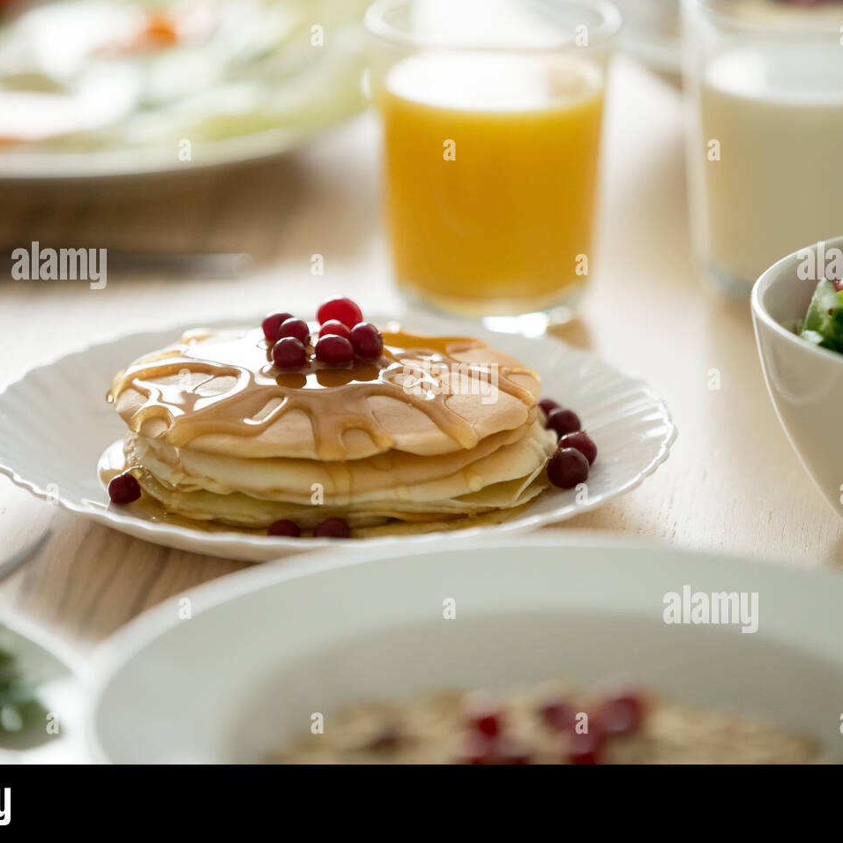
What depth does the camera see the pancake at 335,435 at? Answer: 55.6 cm
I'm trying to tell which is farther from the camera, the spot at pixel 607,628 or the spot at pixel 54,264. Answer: The spot at pixel 54,264
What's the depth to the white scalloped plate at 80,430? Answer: 61.3 cm
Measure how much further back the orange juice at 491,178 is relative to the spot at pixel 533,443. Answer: 14.8 cm
